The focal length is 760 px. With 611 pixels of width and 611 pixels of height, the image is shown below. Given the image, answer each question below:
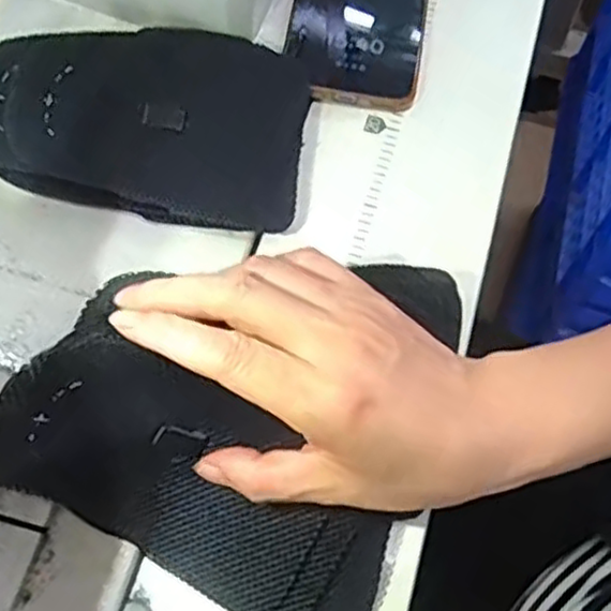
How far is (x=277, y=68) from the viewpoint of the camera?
1.325 feet

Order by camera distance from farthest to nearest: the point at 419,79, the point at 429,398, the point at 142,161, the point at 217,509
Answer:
the point at 419,79, the point at 142,161, the point at 217,509, the point at 429,398

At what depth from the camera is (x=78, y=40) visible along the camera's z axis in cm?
38.3

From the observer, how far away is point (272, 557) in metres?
0.325

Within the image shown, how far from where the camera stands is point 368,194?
39.6 cm

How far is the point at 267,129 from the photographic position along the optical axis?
38.8 cm

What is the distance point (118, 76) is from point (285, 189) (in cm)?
10.2

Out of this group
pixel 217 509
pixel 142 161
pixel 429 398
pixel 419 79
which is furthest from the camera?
pixel 419 79

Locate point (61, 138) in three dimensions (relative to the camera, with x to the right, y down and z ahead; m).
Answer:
(-0.117, -0.080, 0.367)

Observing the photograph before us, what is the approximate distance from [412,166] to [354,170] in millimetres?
32

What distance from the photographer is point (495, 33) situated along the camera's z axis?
0.439 meters

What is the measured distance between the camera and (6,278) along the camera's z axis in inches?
14.23

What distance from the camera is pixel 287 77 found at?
1.319 feet

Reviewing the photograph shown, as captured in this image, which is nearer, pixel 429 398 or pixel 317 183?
pixel 429 398

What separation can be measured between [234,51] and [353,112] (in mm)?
71

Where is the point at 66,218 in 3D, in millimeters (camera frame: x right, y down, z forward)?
(-117, -43, 376)

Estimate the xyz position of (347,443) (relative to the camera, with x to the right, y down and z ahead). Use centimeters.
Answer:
(1.5, 4.8, 27.1)

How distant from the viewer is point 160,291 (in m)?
0.290

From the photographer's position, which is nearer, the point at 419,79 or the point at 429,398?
the point at 429,398

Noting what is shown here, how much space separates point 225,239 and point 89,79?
0.104 metres

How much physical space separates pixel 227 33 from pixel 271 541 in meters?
0.258

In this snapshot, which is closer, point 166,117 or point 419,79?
point 166,117
